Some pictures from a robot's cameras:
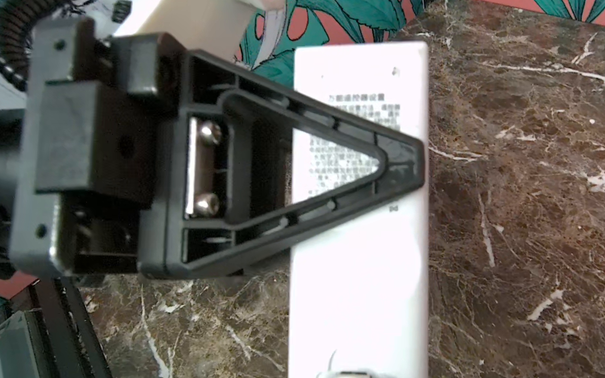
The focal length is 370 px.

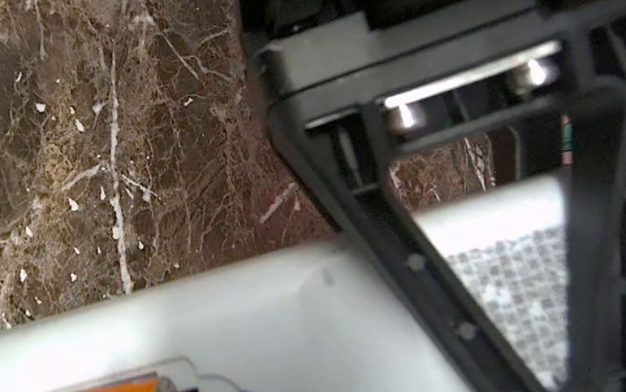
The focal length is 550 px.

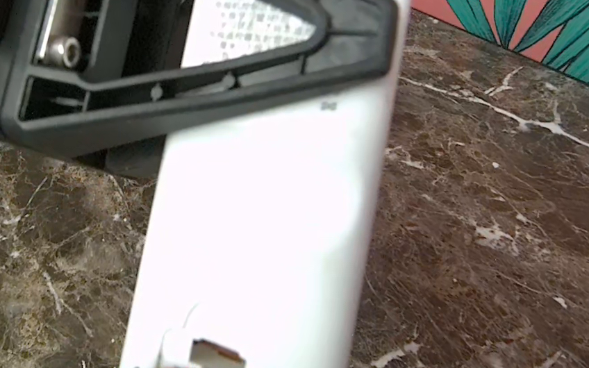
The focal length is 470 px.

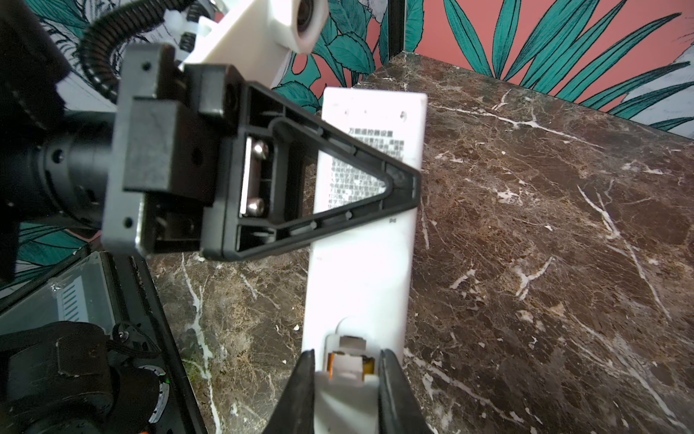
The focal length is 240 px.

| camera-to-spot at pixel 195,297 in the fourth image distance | 35.0 centimetres |
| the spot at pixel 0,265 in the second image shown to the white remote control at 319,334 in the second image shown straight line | 28.3 centimetres |
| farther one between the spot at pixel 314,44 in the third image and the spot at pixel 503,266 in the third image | the spot at pixel 503,266 in the third image |
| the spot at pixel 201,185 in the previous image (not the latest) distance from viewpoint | 10.6 centimetres |
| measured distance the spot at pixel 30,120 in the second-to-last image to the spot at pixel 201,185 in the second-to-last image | 4.1 centimetres |
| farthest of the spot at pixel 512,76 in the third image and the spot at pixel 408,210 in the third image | the spot at pixel 512,76 in the third image |
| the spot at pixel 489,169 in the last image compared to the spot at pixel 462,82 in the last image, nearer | the spot at pixel 489,169 in the last image |
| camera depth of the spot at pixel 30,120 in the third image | 9.0 centimetres |
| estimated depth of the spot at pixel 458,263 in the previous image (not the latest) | 45.5 centimetres |
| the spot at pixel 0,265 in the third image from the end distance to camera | 32.0 centimetres |
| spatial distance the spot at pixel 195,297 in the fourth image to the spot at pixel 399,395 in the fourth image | 36.8 centimetres |
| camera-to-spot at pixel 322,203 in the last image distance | 11.3 centimetres |
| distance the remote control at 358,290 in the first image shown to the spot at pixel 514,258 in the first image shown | 26.0 centimetres |
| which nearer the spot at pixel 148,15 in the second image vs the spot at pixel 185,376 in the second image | the spot at pixel 185,376 in the second image |
